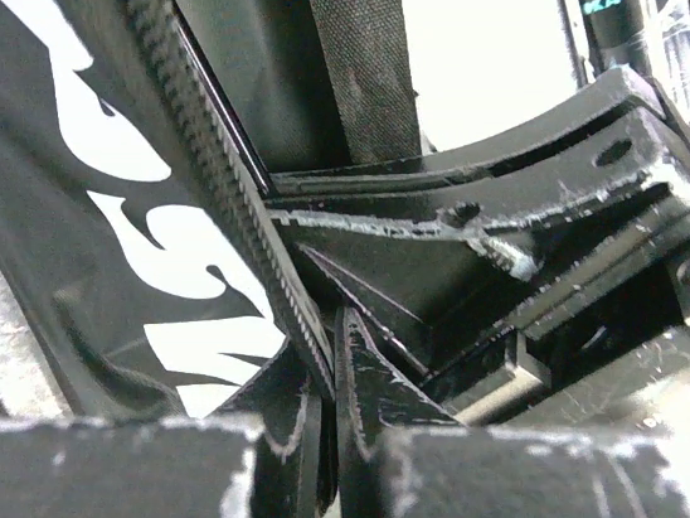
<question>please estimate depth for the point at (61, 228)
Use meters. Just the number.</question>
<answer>0.178</answer>
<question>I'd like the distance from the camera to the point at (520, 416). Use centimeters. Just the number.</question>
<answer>12.7</answer>
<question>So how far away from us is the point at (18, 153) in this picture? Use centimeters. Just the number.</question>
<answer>16.6</answer>
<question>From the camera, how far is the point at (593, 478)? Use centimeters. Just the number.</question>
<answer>3.2</answer>
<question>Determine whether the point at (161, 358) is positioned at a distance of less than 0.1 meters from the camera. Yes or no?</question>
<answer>No</answer>
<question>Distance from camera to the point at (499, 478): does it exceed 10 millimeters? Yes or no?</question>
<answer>Yes</answer>
